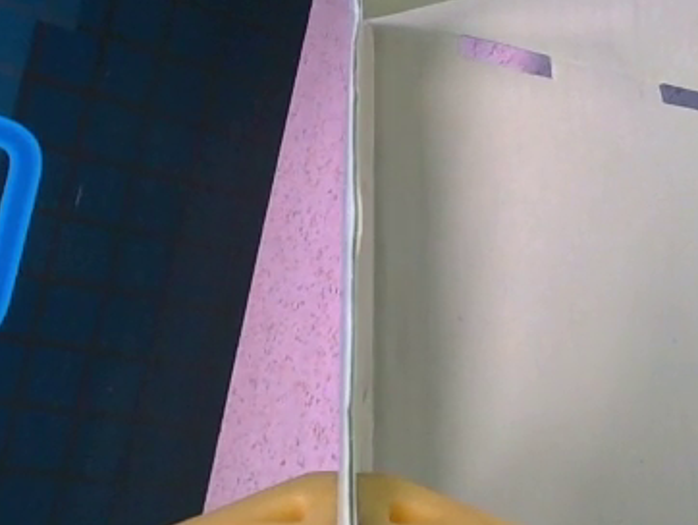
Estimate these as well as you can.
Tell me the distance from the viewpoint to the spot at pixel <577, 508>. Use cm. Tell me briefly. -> I'd say 13.7 centimeters.
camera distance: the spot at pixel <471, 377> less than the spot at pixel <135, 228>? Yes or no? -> Yes.
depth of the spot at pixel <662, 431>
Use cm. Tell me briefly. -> The spot at pixel <662, 431> sits about 14.3 centimeters away.
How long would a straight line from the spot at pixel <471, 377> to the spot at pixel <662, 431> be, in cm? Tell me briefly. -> Roughly 3.7 centimeters.
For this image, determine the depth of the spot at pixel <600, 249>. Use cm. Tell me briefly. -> Looks like 15.6 centimeters.
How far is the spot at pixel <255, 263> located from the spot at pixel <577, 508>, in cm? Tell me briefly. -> Around 37.1 centimeters.
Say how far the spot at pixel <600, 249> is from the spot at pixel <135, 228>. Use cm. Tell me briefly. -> ~35.5 centimeters
